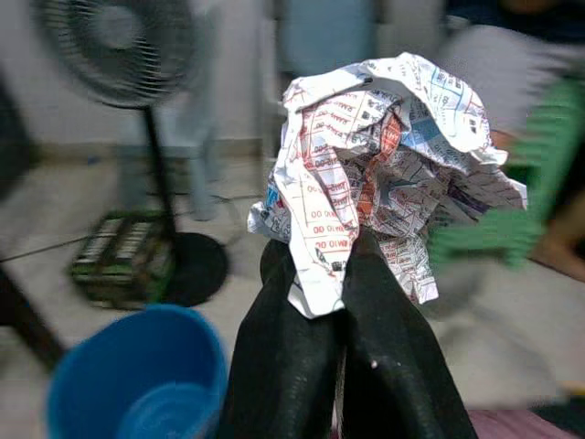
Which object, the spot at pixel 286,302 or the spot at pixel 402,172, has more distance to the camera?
the spot at pixel 402,172
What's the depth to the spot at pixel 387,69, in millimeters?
88 mm
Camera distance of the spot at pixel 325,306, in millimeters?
60 mm
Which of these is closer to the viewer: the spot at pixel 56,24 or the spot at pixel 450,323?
the spot at pixel 56,24
